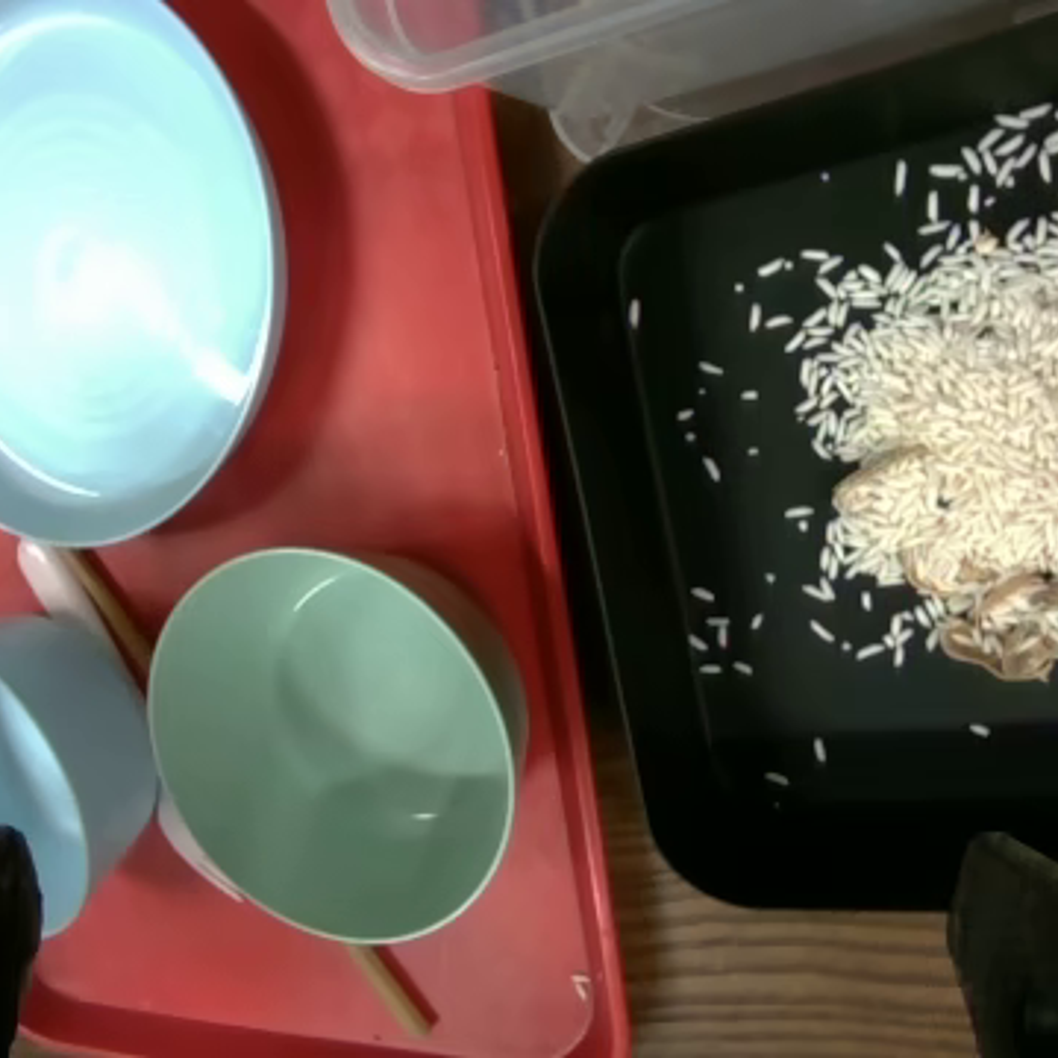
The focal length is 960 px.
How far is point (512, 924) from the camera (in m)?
0.313
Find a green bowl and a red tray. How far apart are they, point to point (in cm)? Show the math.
Green bowl: at (336, 686), depth ≈ 31.6 cm
Red tray: at (389, 459), depth ≈ 29.6 cm
Gap in the image plane ≈ 7.6 cm
Depth gap = 31.6 - 29.6 = 2.0 cm
Distance = sqrt(gap in the image plane^2 + depth gap^2) = sqrt(7.6^2 + 2.0^2) = 7.9 cm
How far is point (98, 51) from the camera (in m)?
0.300
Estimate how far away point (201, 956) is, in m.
0.373
